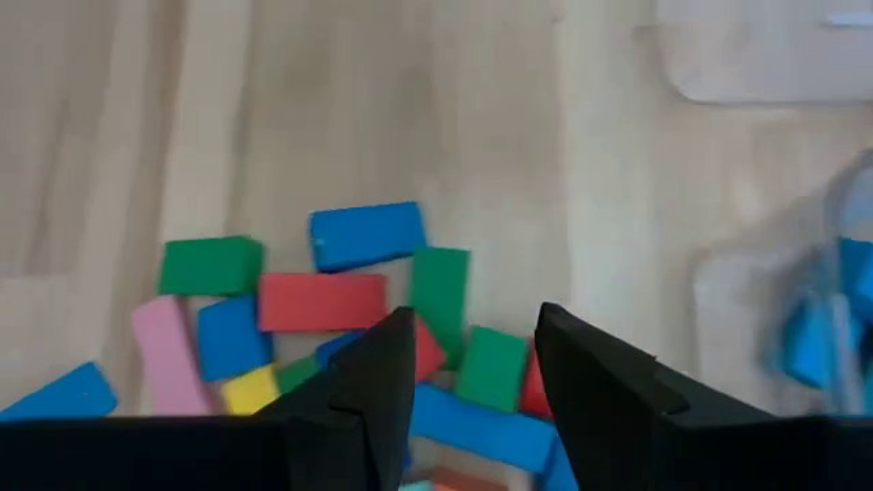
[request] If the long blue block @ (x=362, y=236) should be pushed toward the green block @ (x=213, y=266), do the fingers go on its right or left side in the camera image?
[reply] right
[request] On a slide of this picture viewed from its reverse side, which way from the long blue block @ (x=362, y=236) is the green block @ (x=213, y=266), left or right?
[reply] right
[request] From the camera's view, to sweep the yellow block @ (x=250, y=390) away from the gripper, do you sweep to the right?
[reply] no
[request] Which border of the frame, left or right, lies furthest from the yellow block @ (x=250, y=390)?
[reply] right
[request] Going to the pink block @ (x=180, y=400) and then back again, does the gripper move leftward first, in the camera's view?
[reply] yes
